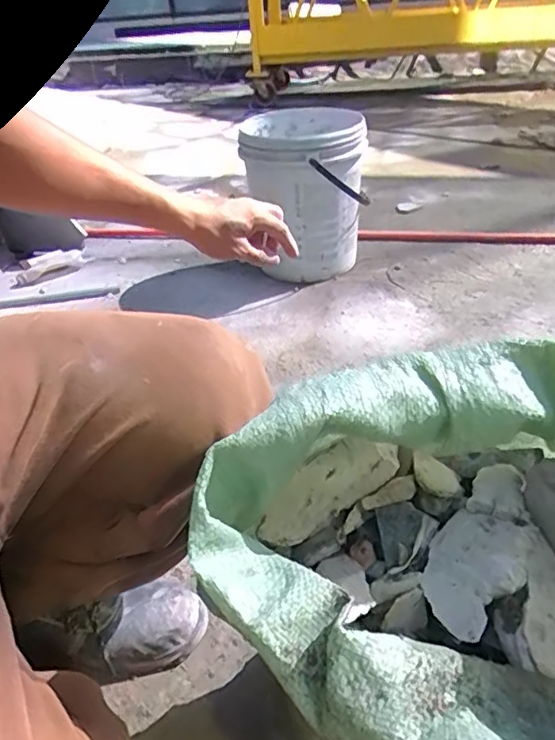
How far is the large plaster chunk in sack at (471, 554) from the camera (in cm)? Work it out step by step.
Edge pixels: (523, 477), (432, 611)
Actual size: about 10.0 cm
Apparent size = sqrt((523 - 432)^2 + (611 - 477)^2) = 162 px
Focal length: about 560 px
Depth = focal length * actual size / apparent size = 560 * 10.0 / 162 = 34.6 cm
